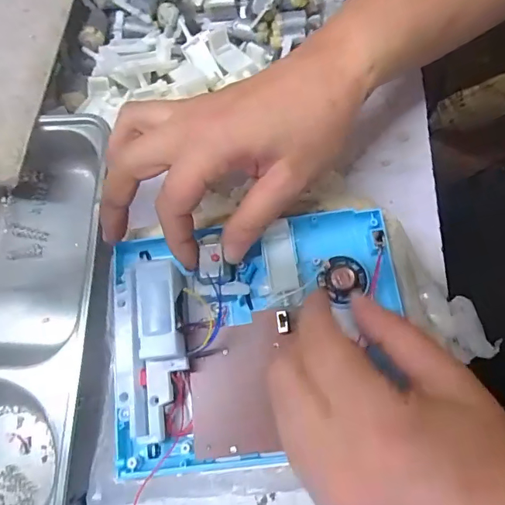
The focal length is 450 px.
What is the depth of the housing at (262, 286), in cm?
24.5
